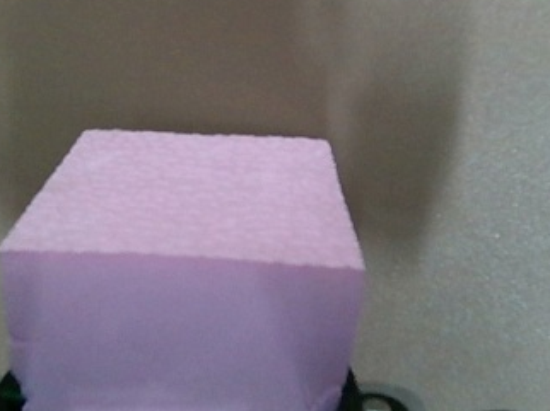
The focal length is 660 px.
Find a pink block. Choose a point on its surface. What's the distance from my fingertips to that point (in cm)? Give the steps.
Where the fingertips would meet: pixel (191, 368), depth ~ 16.4 cm
Pink block: pixel (183, 268), depth ~ 10.3 cm
Ahead = object depth - fingertip depth = 10.3 - 16.4 = -6.1 cm
Right of the fingertips ~ 0.3 cm
Down from the fingertips ~ -3.9 cm
Distance = sqrt(ahead**2 + right**2 + down**2) = sqrt((-6.1)**2 + 0.3**2 + (-3.9)**2) = 7.2 cm
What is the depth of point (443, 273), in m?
0.161
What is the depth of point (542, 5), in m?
0.142
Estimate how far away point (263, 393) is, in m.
0.110
